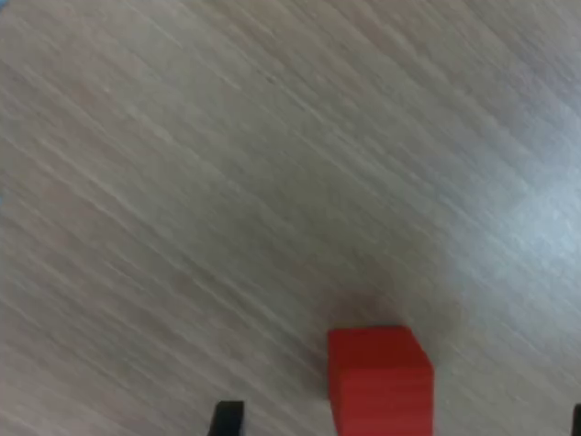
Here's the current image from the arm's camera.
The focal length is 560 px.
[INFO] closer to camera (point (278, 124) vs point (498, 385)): Point (278, 124).
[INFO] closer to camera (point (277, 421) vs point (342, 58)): Point (342, 58).
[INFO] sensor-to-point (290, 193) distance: 16.2 centimetres.
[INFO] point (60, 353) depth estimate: 16.6 centimetres.
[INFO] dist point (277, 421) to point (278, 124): 9.3 centimetres.
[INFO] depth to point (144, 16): 14.7 centimetres.
